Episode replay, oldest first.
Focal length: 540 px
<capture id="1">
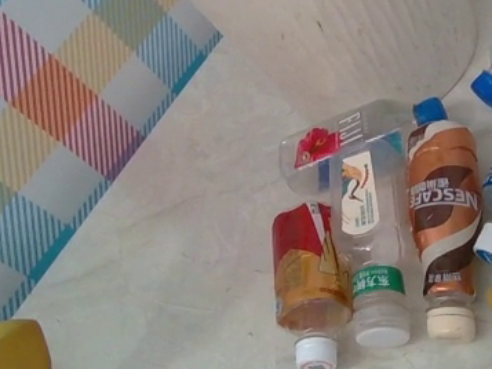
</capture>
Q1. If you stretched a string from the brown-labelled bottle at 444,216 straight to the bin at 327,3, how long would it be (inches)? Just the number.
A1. 7

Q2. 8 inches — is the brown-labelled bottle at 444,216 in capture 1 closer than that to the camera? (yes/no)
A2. no

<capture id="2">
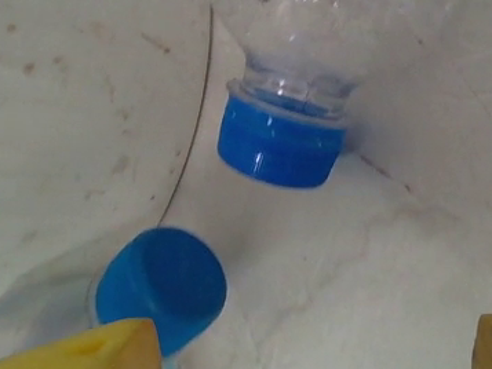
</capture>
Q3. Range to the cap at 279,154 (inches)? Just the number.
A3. 5

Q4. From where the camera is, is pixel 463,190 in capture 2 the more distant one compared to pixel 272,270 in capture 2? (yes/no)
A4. no

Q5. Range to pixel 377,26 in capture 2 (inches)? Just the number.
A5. 4

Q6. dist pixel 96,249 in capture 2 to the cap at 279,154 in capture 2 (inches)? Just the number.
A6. 3

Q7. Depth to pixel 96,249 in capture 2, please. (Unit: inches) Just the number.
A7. 7

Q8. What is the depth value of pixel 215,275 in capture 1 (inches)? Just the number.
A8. 22

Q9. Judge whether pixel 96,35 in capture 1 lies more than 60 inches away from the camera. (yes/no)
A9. no

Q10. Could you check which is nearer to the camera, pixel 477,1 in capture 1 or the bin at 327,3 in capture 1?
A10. bin at 327,3 in capture 1

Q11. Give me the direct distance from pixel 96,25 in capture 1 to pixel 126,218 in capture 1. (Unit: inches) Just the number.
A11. 11

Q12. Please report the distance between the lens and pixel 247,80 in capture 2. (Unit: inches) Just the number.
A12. 5

